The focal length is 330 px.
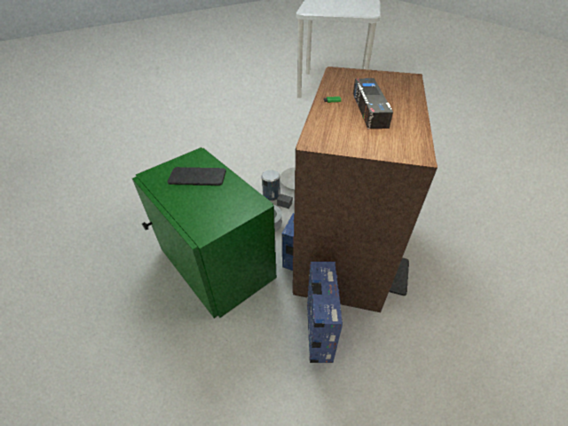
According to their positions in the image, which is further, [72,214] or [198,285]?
[72,214]

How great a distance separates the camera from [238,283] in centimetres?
94.2

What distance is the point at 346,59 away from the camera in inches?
98.96

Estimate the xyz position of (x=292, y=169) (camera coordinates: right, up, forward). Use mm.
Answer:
(38, 194, 1477)

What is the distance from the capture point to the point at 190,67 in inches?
94.69

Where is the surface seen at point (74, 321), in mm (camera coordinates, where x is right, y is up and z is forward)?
(-621, -323, 974)

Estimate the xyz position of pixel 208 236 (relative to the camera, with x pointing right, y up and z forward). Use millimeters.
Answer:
(-180, -56, 779)

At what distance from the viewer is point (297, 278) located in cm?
96.5

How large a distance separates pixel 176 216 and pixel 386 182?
51.3cm

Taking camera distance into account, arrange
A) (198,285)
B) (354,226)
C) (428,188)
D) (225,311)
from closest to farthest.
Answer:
(428,188) → (354,226) → (198,285) → (225,311)

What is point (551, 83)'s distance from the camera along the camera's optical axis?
216.2 centimetres

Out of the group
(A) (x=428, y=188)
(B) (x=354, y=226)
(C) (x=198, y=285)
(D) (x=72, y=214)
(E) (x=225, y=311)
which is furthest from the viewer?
(D) (x=72, y=214)

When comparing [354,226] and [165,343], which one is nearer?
[354,226]

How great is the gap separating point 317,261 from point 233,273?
23.1 centimetres

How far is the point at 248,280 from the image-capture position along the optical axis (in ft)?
3.181

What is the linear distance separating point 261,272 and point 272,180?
416mm

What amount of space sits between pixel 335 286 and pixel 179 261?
1.538 ft

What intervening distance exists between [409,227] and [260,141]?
3.622 feet

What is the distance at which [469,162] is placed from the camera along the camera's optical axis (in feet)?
5.034

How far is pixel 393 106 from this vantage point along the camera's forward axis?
31.25 inches

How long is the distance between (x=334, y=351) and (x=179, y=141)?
4.256ft

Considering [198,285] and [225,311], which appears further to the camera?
[225,311]

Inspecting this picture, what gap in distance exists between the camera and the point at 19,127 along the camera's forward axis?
5.903 feet
